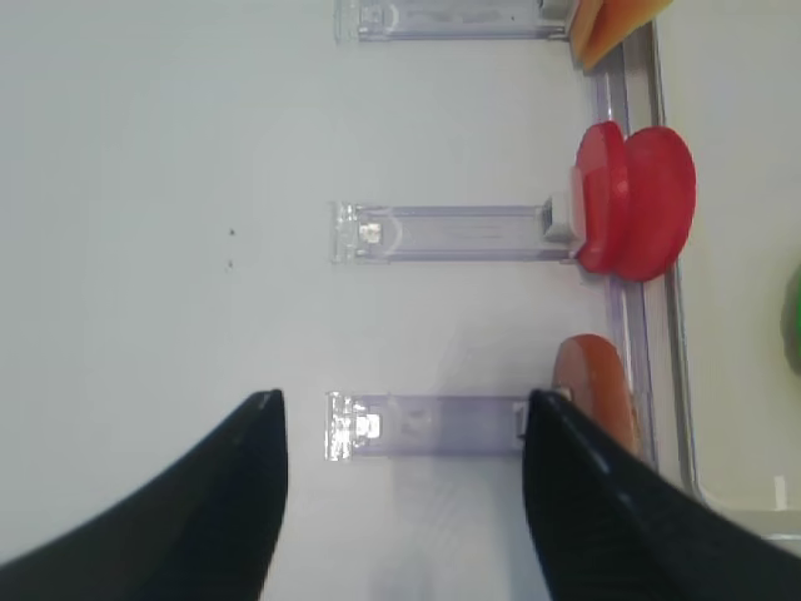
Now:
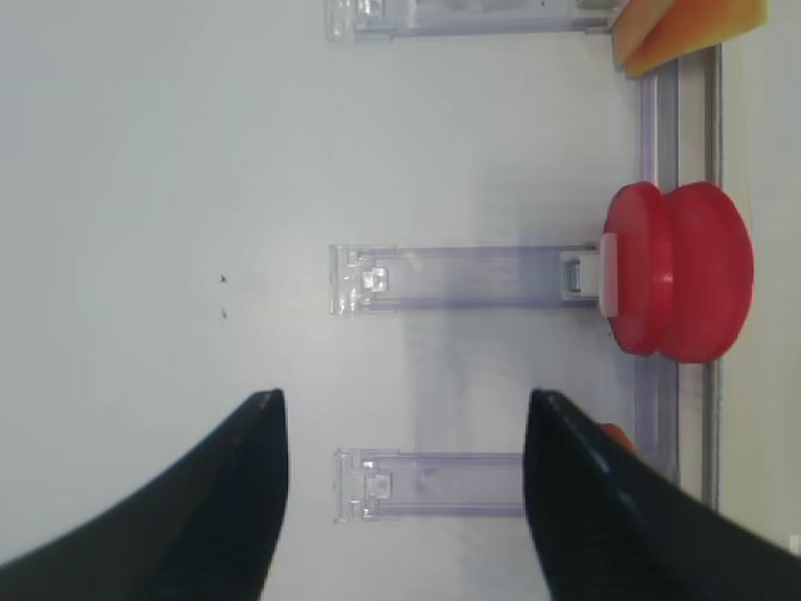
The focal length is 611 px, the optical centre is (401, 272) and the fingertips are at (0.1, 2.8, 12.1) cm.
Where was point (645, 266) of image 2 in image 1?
[606, 193]
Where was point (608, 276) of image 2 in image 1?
[576, 205]
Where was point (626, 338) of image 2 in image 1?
[591, 261]
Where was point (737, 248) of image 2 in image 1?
[684, 172]
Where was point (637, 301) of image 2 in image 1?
[600, 226]
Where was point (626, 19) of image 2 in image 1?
[579, 17]
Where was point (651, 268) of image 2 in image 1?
[611, 193]
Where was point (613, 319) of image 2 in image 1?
[581, 250]
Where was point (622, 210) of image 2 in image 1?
[587, 149]
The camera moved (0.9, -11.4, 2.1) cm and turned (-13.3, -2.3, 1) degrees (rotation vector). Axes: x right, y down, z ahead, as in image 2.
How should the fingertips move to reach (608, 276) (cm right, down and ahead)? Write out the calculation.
Same point in image 1: (576, 205)
Lens distortion: small
Without the rotation = (576, 205) rotated by (13.3, 2.3, -1) degrees = (611, 49)
Disparity in y = 49 − 276 = -227 px
Pixels from centre = 49 − 272 = -223 px
Depth = (focal length × move down − pixels from centre × move ahead) ÷ disparity = (611 × (-11.4) − (-223) × 2.1) ÷ (-227) = (-6965.4 − (-468.3)) ÷ (-227) = -6497.1 ÷ (-227) = 28.6 cm
Right of the camera = (x − centre x) × depth ÷ focal length = (608 − 401) × 28.6 ÷ 611 = 9.7 cm
Down from the camera = (y − centre y) × depth ÷ focal length = (276 − 272) × 28.6 ÷ 611 = 0.2 cm
Offset = (right, down, depth) − fingertips = (9.7, 0.2, 28.6) − (0.1, 2.8, 12.1) = (9.6, -2.6, 16.5) cm
Between the fingers? no
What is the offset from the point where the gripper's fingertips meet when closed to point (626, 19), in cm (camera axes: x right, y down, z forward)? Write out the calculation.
Same point in image 1: (579, 17)
Lens distortion: small
Without the rotation = (579, 17) rotated by (13.3, 2.3, -1) degrees = (627, -180)
Disparity in y = -180 − 19 = -199 px
Pixels from centre = -180 − 272 = -452 px
Depth = (focal length × move down − pixels from centre × move ahead) ÷ disparity = (611 × (-11.4) − (-452) × 2.1) ÷ (-199) = (-6965.4 − (-949.2)) ÷ (-199) = -6016.2 ÷ (-199) = 30.2 cm
Right of the camera ≈ 11.0 cm
Down from the camera ≈ -12.4 cm
Offset = (right, down, depth) − fingertips = (11.0, -12.4, 30.2) − (0.1, 2.8, 12.1) = (10.9, -15.2, 18.1) cm
Between the fingers? no
